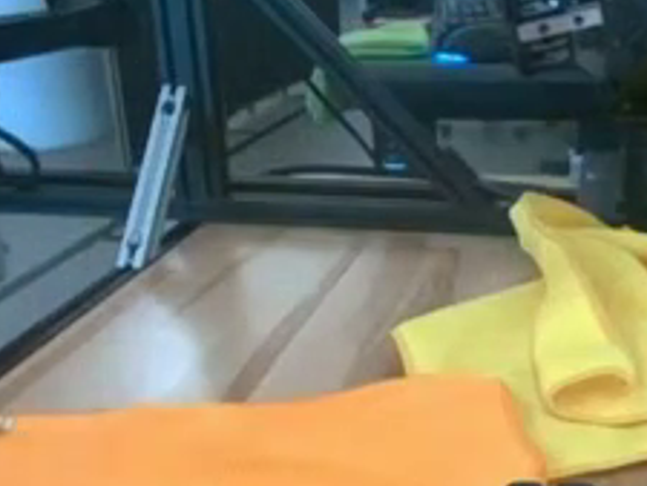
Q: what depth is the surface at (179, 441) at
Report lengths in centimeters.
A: 43.6
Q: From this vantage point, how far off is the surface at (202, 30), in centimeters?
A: 74.1
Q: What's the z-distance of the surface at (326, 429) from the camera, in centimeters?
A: 43.8
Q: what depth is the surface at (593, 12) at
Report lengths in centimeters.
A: 53.3
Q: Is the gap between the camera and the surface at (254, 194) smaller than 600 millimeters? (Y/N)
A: N
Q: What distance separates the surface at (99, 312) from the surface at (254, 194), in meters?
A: 0.211
